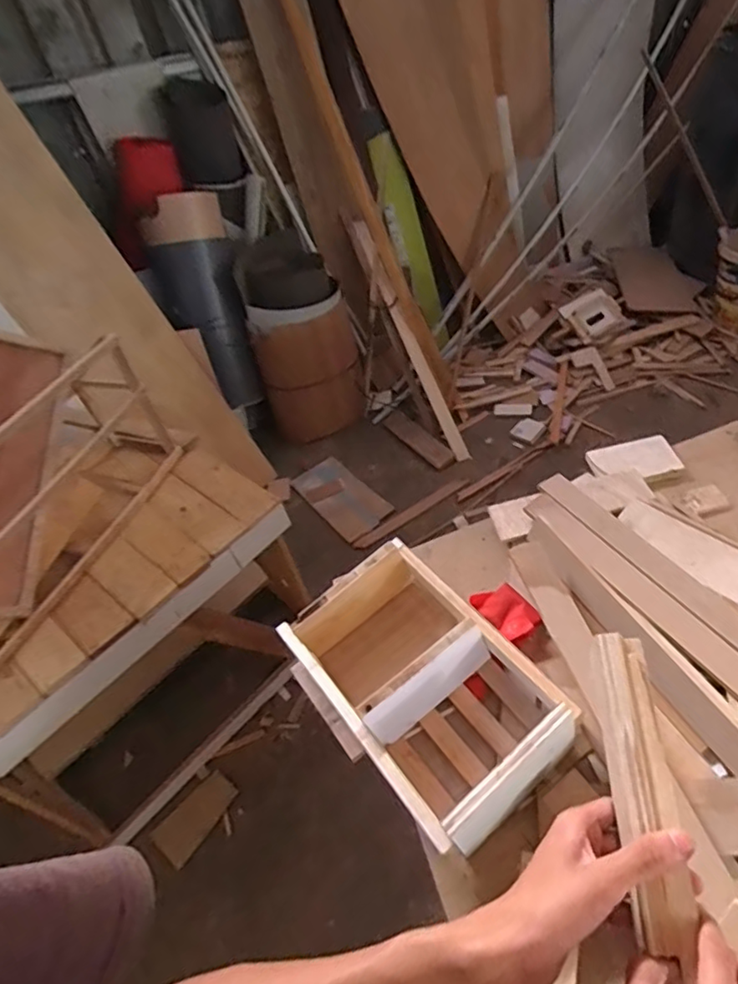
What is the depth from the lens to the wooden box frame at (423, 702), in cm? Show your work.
Edges: (322, 595), (526, 797)
Actual size across the line of sight ≈ 37.1 cm
Apparent size = √((526 - 322)² + (797 - 595)²) = 287 px
Focal length ≈ 590 px
Depth = focal length · actual size / apparent size = 590 · 37.1 / 287 = 76.3 cm
